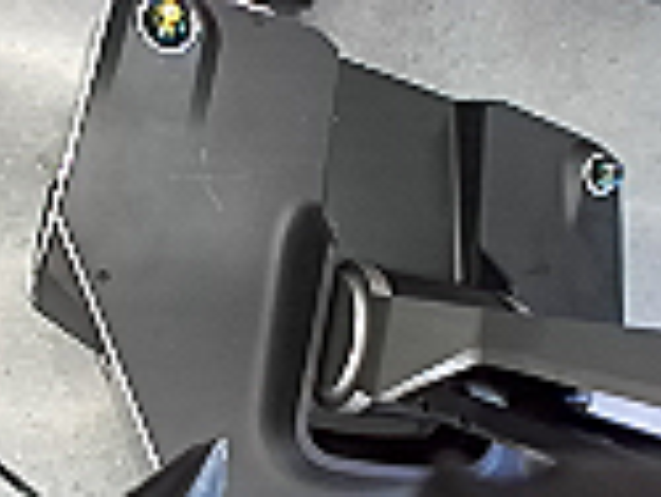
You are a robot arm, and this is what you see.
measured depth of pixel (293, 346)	40.5 cm
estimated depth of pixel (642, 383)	23.0 cm
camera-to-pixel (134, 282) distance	37.8 cm
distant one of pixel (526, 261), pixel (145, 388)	Pixel (526, 261)
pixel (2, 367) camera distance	62.0 cm
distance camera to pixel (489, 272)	55.0 cm
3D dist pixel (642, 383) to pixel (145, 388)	31.9 cm
